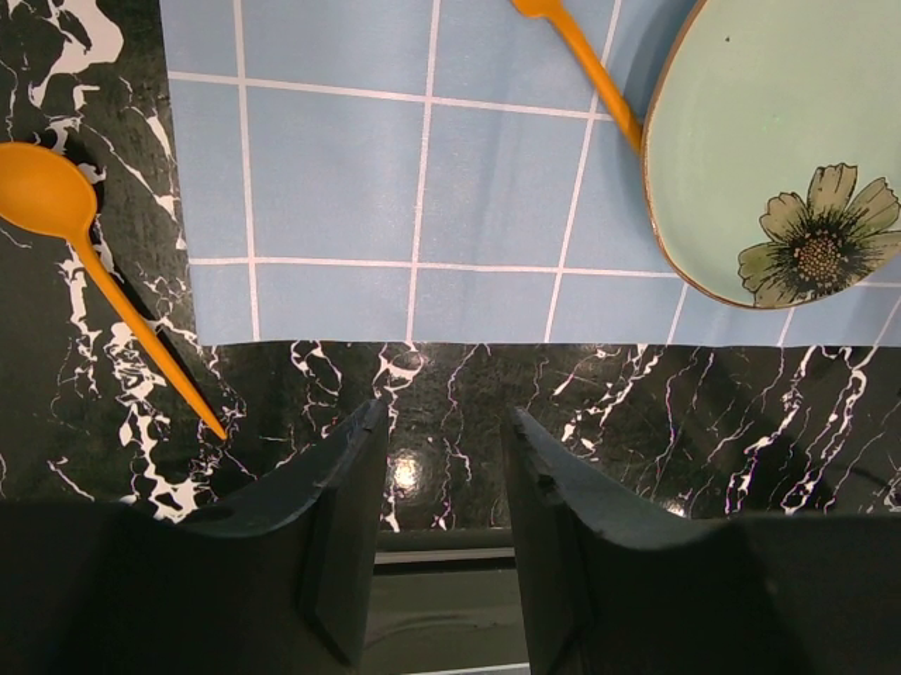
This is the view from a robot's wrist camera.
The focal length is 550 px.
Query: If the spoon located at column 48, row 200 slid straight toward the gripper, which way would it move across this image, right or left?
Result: Right
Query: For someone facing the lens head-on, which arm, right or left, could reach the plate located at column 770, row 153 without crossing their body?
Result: Left
